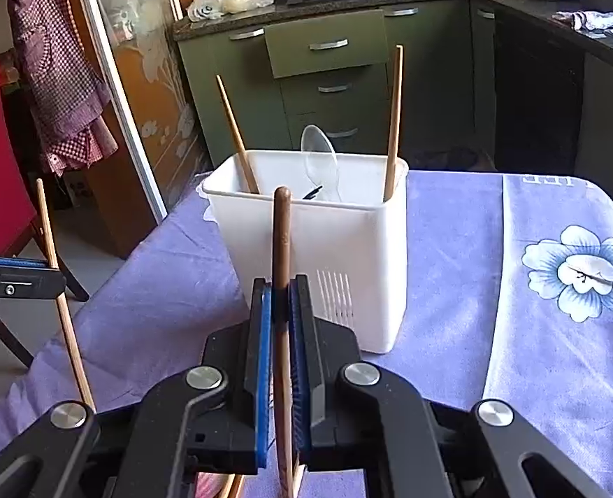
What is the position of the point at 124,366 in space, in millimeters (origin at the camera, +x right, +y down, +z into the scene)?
(-175, 120, 388)

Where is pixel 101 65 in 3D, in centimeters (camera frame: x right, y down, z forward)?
(-63.1, -55.2, 112.8)

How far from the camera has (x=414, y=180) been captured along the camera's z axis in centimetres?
56.2

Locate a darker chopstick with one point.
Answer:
(282, 358)

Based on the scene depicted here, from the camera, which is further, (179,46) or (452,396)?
(179,46)

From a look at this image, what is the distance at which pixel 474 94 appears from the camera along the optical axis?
175.4cm

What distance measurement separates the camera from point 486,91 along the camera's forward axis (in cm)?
159.2

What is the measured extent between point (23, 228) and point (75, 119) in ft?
1.42

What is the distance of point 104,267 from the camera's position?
1721mm

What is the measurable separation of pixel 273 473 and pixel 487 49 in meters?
1.66

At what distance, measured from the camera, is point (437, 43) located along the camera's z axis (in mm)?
1610

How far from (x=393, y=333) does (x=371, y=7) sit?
1589mm

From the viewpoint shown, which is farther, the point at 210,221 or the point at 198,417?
the point at 210,221

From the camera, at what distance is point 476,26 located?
1.49 m

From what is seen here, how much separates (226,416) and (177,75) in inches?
75.54

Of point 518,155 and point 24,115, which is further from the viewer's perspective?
point 24,115

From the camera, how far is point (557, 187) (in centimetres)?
49.1

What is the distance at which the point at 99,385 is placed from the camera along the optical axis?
37.0cm
